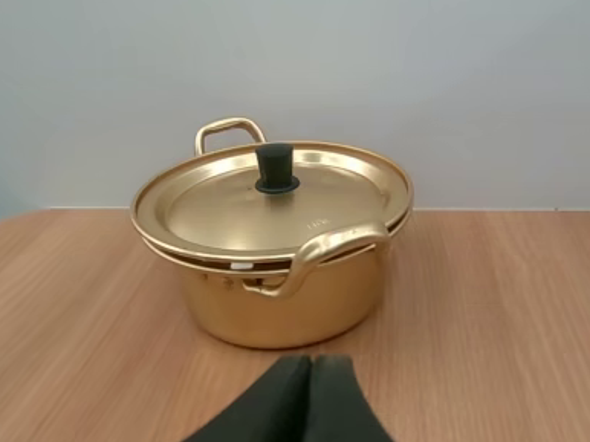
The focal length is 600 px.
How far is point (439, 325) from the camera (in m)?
0.370
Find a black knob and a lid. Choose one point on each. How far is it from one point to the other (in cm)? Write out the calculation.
Black knob: at (275, 165), depth ~ 35.5 cm
Lid: at (269, 195), depth ~ 35.6 cm
Gap across the image ~ 1.8 cm
Depth gap = 35.6 - 35.5 = 0.1 cm
Total distance = sqrt(gap across the image**2 + depth gap**2) = sqrt(1.8**2 + 0.1**2) = 1.8 cm
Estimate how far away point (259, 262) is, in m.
0.298
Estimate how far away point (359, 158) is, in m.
0.412
